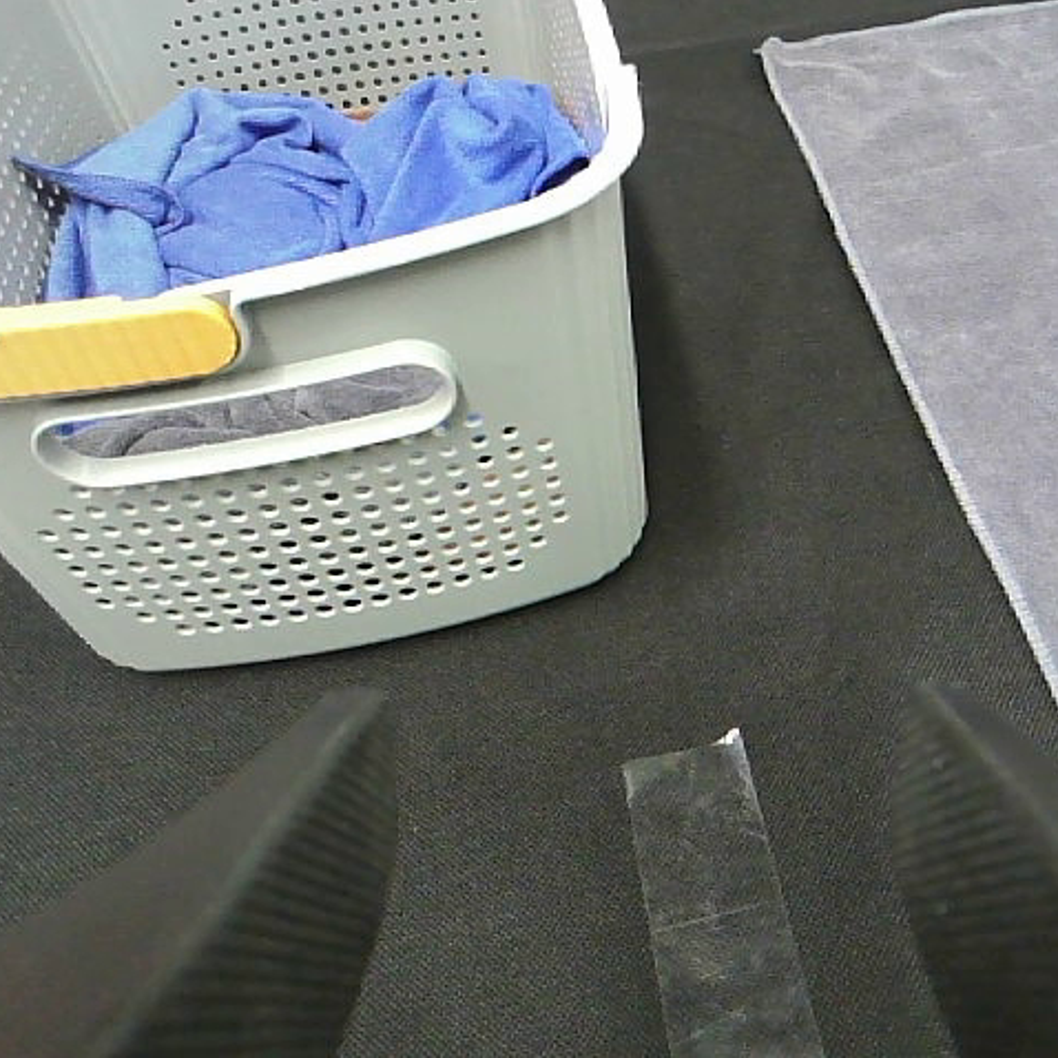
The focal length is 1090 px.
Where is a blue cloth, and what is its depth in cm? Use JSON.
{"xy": [237, 182], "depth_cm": 50.8}
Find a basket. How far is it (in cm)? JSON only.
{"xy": [483, 499], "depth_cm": 36.9}
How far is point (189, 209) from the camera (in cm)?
49.1
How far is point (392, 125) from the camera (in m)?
0.507
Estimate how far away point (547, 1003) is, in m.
0.332
